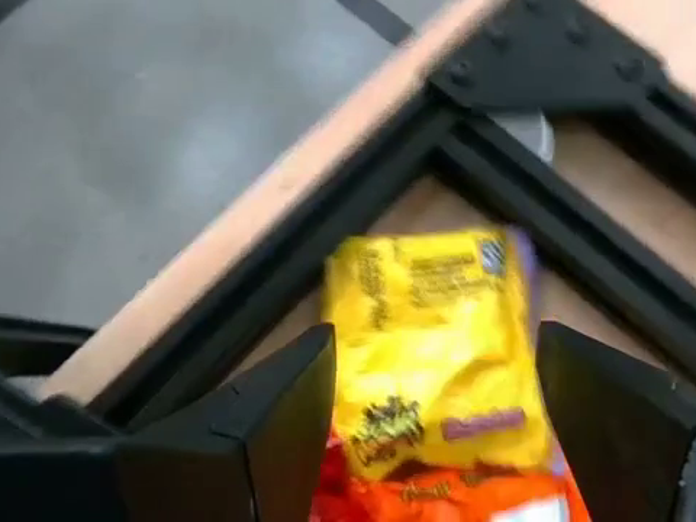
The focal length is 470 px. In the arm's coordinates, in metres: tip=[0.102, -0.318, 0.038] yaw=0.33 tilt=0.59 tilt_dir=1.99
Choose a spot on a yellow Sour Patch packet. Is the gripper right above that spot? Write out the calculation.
Yellow Sour Patch packet: at (440, 406)
Where the gripper would land: (440, 348)
Offset right in the image ≈ 0.000 m
Offset up in the image ≈ -0.017 m
Image right, in the arm's axes = (cos(yaw), sin(yaw)) = (cos(0.33), sin(0.33)) = (0.946, 0.324)
Image up, in the arm's axes = (-sin(yaw), cos(yaw)) = (-0.324, 0.946)
Move = offset right × image right + offset up × image up = 0.000 × (0.946, 0.324) + (-0.017) × (-0.324, 0.946) = (0.006, -0.016) m
New position = tip + move = (0.102, -0.318) + (0.006, -0.016) = (0.108, -0.334) m
Distance to move = √(0.006² + (-0.016)²) = 0.017 m
Lined up (within 0.02 m)? 0.017 < 0.02, so yes
